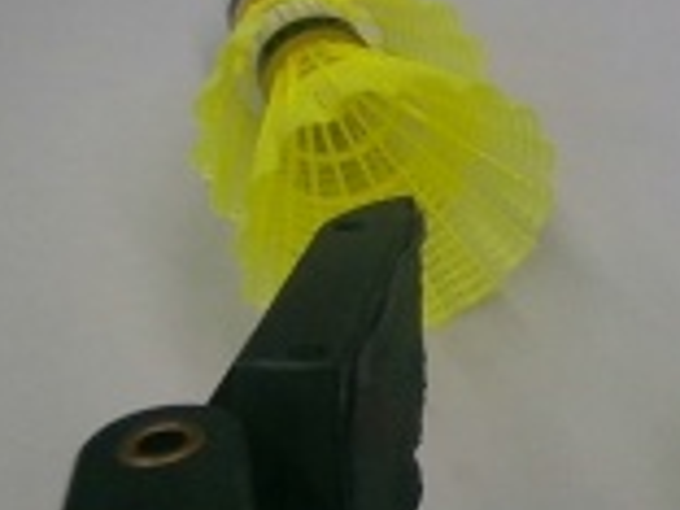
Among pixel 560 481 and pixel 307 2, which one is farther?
pixel 307 2

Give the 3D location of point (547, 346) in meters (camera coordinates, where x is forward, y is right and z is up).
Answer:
(0.202, 0.045, -0.020)

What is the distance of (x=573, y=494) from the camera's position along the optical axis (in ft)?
0.600

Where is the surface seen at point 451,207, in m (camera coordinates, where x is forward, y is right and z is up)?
(0.211, 0.025, 0.011)

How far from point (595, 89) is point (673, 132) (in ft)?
0.082

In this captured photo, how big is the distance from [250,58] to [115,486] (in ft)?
0.503

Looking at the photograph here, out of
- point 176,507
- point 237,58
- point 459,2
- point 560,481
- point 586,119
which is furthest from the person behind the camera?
point 459,2

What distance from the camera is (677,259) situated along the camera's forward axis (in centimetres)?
21.2

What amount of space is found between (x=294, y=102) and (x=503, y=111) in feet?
0.142

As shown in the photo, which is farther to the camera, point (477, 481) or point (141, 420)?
point (477, 481)

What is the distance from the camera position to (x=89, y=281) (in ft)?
0.733

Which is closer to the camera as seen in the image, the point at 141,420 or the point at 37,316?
the point at 141,420

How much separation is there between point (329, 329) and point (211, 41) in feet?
0.661

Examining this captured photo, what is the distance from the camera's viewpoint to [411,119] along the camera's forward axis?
20.9cm

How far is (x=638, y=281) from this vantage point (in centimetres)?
21.0

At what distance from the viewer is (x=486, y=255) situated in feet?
0.682

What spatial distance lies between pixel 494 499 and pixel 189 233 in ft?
0.307

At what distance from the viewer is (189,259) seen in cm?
22.4

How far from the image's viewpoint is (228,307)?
0.216 meters

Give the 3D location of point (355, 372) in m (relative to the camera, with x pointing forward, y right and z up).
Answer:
(0.075, 0.001, -0.009)

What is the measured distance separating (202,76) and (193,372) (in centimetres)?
8.8

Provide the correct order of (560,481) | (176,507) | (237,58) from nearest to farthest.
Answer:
1. (176,507)
2. (560,481)
3. (237,58)

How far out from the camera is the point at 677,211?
221 millimetres
